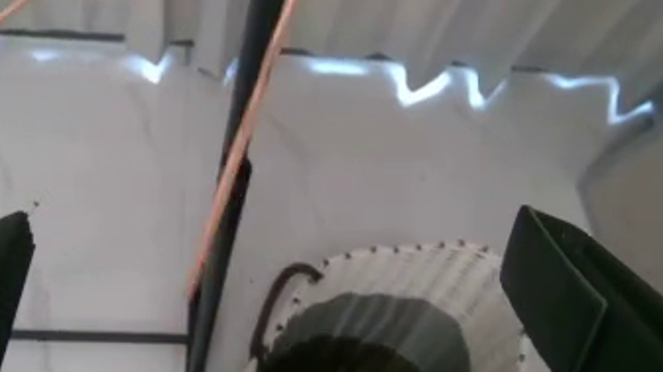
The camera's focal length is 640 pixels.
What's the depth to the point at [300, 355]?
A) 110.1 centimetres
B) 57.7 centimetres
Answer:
A) 110.1 centimetres
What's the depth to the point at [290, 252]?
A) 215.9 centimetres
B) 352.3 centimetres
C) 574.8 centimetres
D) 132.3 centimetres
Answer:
D) 132.3 centimetres
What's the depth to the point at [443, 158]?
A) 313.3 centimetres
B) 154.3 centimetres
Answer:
B) 154.3 centimetres
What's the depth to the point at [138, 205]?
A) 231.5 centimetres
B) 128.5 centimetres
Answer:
B) 128.5 centimetres
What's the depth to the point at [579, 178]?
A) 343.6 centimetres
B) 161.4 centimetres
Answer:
B) 161.4 centimetres
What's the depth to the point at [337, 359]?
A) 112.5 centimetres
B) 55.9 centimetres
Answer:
A) 112.5 centimetres
